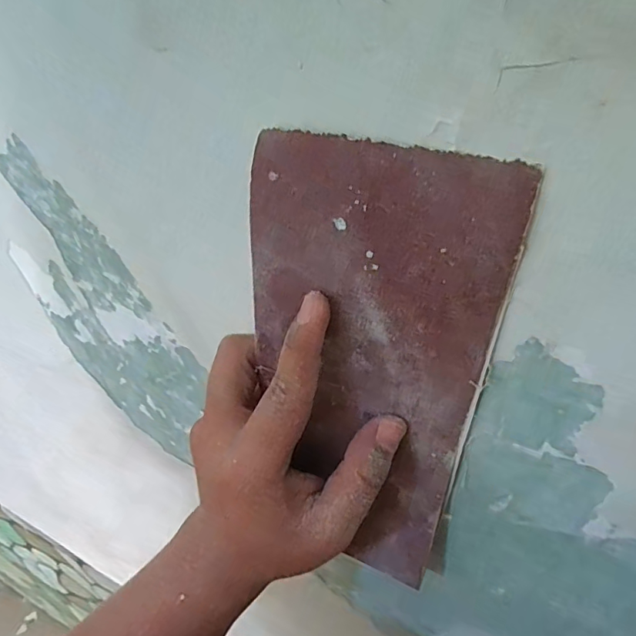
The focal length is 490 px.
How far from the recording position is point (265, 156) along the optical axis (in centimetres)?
18.0

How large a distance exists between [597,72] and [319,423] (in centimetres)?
18.2

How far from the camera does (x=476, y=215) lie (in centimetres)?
16.2

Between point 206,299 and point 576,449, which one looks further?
point 206,299

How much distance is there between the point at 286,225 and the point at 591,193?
102mm

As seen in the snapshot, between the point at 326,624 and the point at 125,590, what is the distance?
59.2cm

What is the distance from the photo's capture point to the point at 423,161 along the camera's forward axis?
0.16 metres

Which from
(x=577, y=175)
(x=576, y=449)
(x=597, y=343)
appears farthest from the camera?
(x=576, y=449)

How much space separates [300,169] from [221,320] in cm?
13.3

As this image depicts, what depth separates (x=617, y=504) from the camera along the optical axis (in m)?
0.21

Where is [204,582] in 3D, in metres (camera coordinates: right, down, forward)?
(-0.059, 0.137, 0.254)

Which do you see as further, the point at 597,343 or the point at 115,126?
the point at 115,126

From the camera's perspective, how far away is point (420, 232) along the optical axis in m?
0.17

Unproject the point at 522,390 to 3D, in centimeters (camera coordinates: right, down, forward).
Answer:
(8.4, 3.0, 20.2)

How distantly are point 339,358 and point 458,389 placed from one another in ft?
0.17

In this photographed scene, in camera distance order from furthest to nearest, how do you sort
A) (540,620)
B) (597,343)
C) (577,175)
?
(540,620), (597,343), (577,175)

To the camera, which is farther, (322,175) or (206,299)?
(206,299)

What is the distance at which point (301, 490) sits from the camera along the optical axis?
0.757 ft

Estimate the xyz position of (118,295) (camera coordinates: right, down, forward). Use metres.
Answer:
(-0.121, -0.014, 0.297)

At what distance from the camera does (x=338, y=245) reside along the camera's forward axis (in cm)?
18.6

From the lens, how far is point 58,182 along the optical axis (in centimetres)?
26.3

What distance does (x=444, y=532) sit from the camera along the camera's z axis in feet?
0.91

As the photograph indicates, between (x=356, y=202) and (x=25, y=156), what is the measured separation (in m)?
0.20
